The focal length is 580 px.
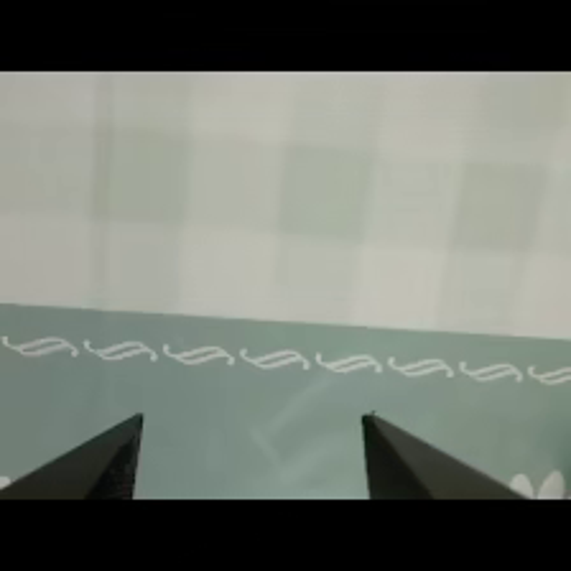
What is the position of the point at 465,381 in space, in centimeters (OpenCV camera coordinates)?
(11.4, 3.3, 30.6)

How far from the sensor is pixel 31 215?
0.262 meters

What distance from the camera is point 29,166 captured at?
0.257 meters

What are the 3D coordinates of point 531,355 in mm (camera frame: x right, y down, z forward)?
(148, 20, 307)

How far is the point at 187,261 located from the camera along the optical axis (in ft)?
0.902

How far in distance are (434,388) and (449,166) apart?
11.2 centimetres

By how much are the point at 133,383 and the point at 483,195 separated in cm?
19.3

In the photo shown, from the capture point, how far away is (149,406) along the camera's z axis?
0.291 meters

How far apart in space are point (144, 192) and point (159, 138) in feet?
0.080

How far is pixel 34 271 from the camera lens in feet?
0.881

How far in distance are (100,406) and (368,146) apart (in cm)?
17.9

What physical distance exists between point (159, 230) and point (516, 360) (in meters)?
0.195

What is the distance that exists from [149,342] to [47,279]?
2.19 inches

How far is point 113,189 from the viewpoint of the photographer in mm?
263

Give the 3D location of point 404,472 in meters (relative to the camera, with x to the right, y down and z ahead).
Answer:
(0.042, 0.042, 0.159)

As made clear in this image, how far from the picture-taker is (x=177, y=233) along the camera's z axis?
271mm

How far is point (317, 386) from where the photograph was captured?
298 millimetres

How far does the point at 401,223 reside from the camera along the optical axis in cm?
28.1
